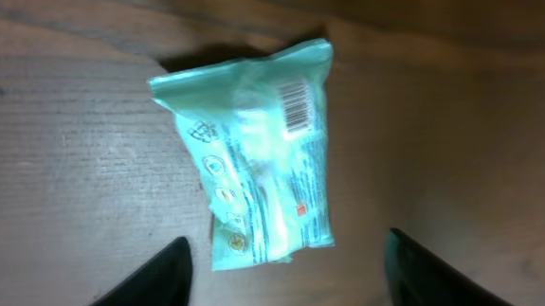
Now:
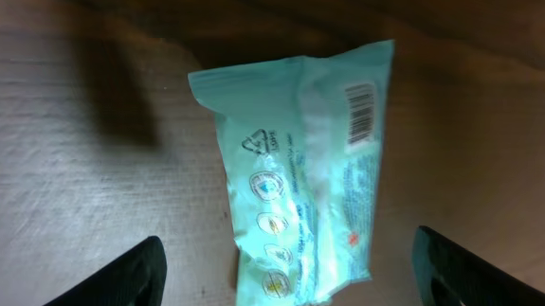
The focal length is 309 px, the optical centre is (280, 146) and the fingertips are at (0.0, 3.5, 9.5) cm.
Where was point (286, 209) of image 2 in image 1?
[232, 185]
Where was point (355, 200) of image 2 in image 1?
[301, 178]
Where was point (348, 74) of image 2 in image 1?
[283, 72]
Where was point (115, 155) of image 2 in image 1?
[109, 141]
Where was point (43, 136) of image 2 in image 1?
[56, 127]
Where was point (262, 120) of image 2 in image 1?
[206, 115]
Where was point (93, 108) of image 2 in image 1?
[89, 106]
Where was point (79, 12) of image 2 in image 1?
[70, 39]
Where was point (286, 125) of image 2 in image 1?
[225, 119]
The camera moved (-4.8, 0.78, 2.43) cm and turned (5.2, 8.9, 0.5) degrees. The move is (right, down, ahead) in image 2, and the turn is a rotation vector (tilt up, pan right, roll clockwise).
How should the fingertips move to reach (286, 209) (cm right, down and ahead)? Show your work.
Match in image 1: (232, 185)
Lens distortion: small
With the camera's turn undone = (232, 185) rotated by (-5.2, -8.9, -0.5) degrees = (180, 217)
Shift in x = 180 - 286 = -106 px
Pixels from centre = 180 - 280 = -100 px
Depth = (focal length * move right - pixels from centre * move ahead) / shift = (309 * (-4.8) - (-100) * 2.43) / (-106) = (-1483.2 - (-243)) / (-106) = -1240.2 / (-106) = 11.7 cm
Right of the camera = (x - centre x) * depth / focal length = (286 - 280) * 11.7 / 309 = 0.2 cm
Down from the camera = (y - centre y) * depth / focal length = (209 - 146) * 11.7 / 309 = 2.4 cm
From the fingertips = (right, down, depth) - fingertips = (0.2, 2.4, 11.7) - (0.0, 3.5, 9.5) = (0.2, -1.1, 2.2) cm
Is that point where the fingertips would close? no
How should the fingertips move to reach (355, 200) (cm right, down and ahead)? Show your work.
Match in image 1: (301, 178)
Lens distortion: small
With the camera's turn undone = (301, 178) rotated by (-5.2, -8.9, -0.5) degrees = (253, 207)
Shift in x = 253 - 355 = -102 px
Pixels from centre = 253 - 280 = -27 px
Depth = (focal length * move right - pixels from centre * move ahead) / shift = (309 * (-4.8) - (-27) * 2.43) / (-102) = (-1483.2 - (-65.61)) / (-102) = -1417.59 / (-102) = 13.9 cm
Right of the camera = (x - centre x) * depth / focal length = (355 - 280) * 13.9 / 309 = 3.4 cm
Down from the camera = (y - centre y) * depth / focal length = (200 - 146) * 13.9 / 309 = 2.4 cm
From the fingertips = (right, down, depth) - fingertips = (3.4, 2.4, 13.9) - (0.0, 3.5, 9.5) = (3.4, -1.1, 4.4) cm
Is that point where the fingertips would close? no
